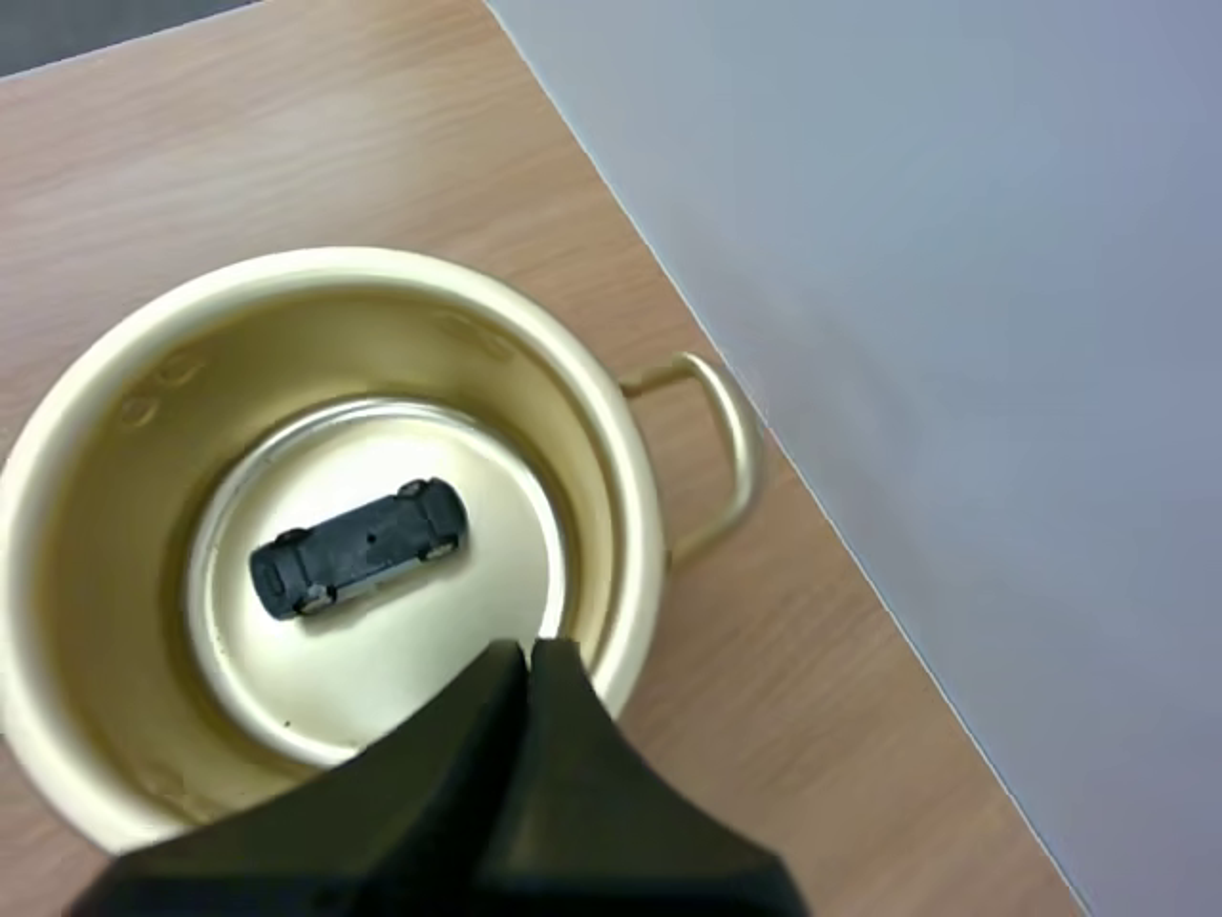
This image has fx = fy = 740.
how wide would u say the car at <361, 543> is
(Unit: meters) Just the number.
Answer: 0.025
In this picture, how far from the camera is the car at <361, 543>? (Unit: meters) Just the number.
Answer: 0.239
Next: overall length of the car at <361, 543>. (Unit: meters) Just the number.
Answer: 0.068
